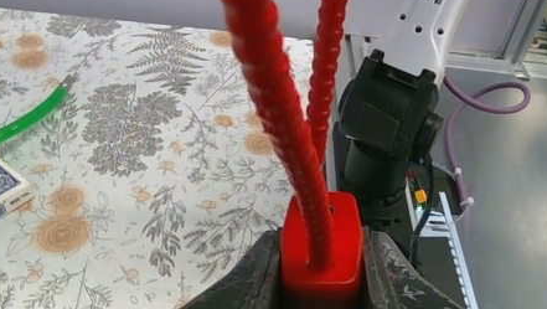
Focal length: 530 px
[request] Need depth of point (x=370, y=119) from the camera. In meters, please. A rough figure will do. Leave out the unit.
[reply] 0.45
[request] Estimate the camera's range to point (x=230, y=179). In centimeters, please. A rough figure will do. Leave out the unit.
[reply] 55
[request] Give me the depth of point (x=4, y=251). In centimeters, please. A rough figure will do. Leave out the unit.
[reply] 47
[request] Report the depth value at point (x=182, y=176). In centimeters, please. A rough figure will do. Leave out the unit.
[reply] 55
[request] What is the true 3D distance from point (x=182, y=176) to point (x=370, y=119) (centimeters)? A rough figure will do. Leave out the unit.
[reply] 21
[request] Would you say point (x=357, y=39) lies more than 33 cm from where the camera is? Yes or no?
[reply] Yes.
